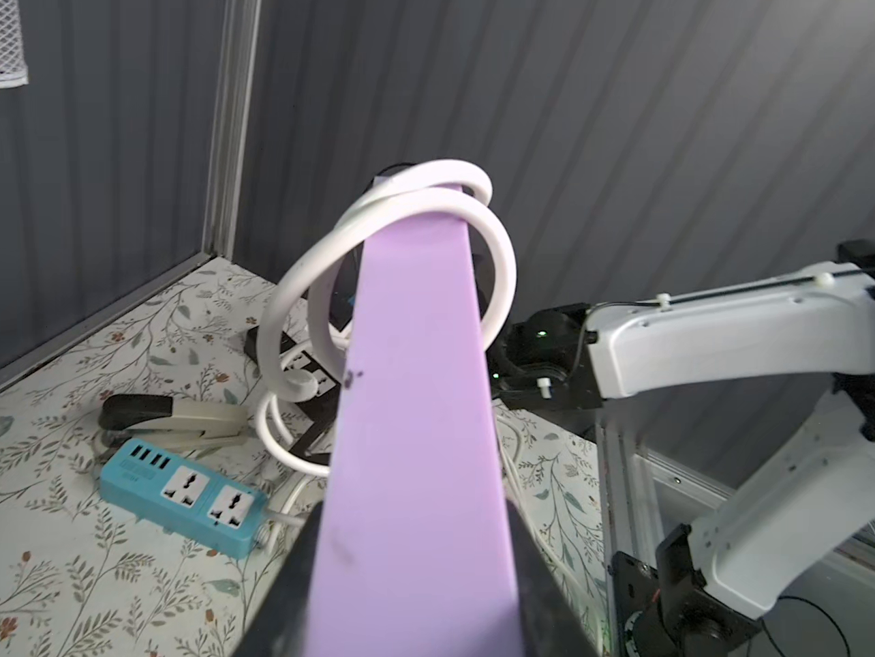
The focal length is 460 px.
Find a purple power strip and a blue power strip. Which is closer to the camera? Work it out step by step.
Purple power strip: pixel (411, 584), depth: about 6.5 cm
Blue power strip: pixel (175, 493), depth: about 44.2 cm
Compare the depths: 6.5 < 44.2
Closer to the camera: purple power strip
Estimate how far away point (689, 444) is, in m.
0.721
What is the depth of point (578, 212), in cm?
63.7
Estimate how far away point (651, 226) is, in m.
0.615
